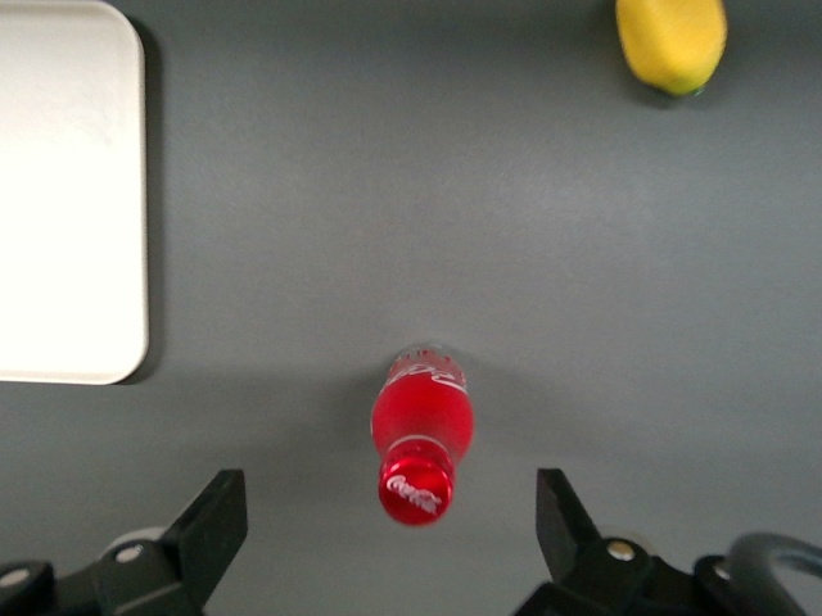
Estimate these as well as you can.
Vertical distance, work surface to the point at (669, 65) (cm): 3
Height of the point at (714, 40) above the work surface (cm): 4
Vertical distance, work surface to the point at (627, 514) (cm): 0
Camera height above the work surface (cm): 34
